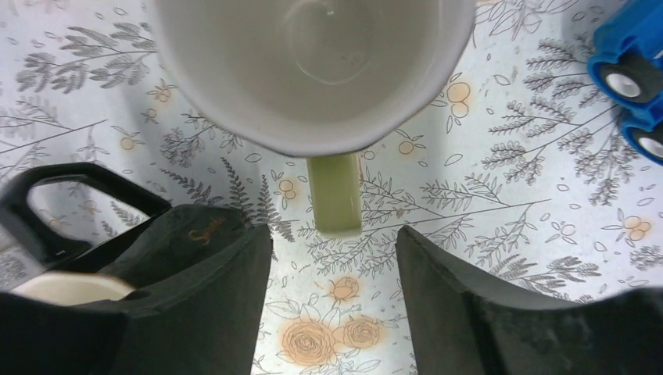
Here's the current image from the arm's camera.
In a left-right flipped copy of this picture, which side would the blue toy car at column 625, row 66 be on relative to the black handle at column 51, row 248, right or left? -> left
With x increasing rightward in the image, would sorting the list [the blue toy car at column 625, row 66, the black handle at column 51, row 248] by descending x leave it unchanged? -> yes
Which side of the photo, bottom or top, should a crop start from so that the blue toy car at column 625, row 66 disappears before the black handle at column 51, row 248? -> top
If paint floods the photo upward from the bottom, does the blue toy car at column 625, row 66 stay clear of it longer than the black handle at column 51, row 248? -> yes
